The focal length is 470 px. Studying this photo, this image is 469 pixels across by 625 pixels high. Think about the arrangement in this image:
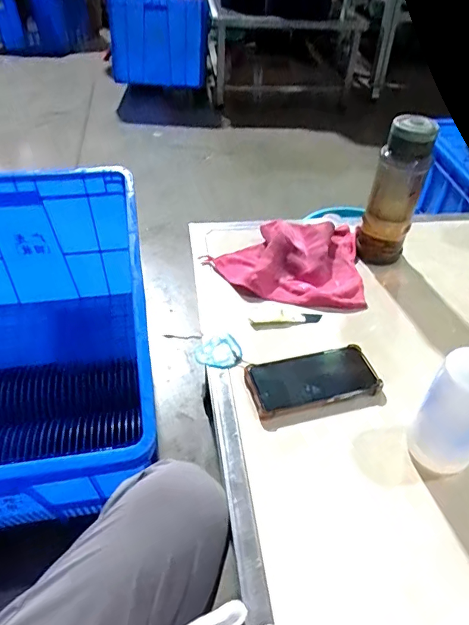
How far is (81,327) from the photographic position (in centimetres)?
126.1

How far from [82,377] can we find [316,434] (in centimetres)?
54.4

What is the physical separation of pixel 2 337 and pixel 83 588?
0.976 metres

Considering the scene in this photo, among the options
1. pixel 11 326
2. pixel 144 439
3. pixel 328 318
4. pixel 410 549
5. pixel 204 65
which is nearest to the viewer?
pixel 410 549

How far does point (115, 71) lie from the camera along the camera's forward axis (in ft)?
7.645

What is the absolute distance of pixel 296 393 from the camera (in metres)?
0.575

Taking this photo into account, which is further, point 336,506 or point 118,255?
point 118,255

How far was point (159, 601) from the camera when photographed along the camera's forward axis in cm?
41.2

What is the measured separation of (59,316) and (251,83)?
1972mm

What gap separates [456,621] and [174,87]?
8.513 ft

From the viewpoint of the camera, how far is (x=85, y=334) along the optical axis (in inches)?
50.05

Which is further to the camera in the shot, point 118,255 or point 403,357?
point 118,255

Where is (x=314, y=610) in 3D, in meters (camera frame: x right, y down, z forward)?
(0.073, 0.273, 0.431)

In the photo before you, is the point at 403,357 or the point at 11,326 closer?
the point at 403,357

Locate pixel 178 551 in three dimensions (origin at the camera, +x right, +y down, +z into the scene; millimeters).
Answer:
(-51, 218, 430)

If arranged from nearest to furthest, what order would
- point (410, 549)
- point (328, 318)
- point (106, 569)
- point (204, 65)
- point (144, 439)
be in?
point (106, 569)
point (410, 549)
point (144, 439)
point (328, 318)
point (204, 65)

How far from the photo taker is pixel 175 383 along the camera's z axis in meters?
1.184

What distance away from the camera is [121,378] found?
92.7cm

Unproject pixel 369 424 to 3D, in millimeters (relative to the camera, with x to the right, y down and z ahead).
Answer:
(161, 132, 558)

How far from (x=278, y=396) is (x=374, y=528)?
0.175 meters

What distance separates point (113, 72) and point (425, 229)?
2025 millimetres

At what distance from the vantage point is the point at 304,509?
0.487 m

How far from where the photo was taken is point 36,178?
89.7 centimetres
